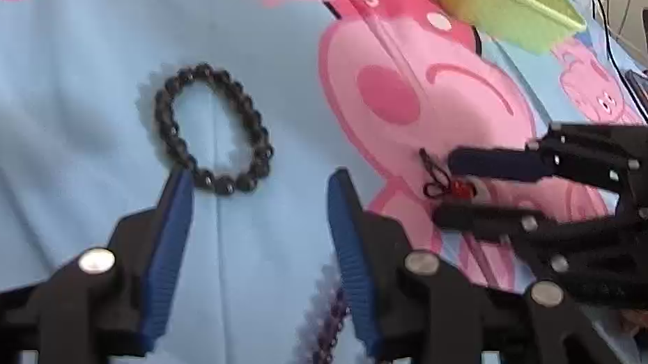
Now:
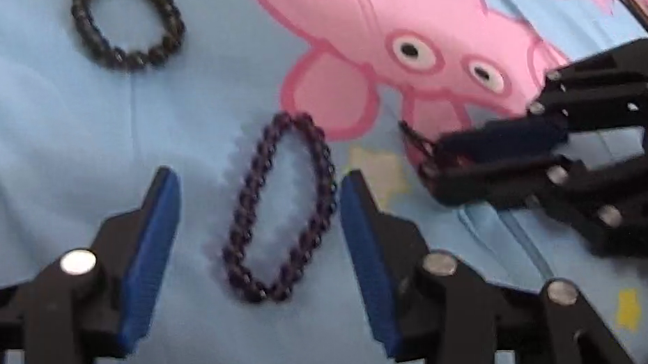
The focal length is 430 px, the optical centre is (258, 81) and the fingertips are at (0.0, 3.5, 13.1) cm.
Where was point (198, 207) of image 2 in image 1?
[281, 346]
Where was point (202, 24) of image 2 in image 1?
[284, 137]
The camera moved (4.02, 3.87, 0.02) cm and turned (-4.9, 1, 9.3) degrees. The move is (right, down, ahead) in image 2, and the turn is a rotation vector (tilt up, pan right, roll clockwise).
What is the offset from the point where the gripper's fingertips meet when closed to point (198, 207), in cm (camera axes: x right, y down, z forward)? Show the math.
Same point in image 1: (281, 346)
Lens distortion: too large to triangulate
Estimated depth ≈ 14.1 cm
Right of the camera ≈ -2.0 cm
Down from the camera ≈ 4.3 cm
From the fingertips = (right, down, depth) - fingertips = (-2.0, 4.3, 14.1) - (0.0, 3.5, 13.1) = (-2.0, 0.8, 1.0) cm
Would the fingertips close on that exact spot? maybe
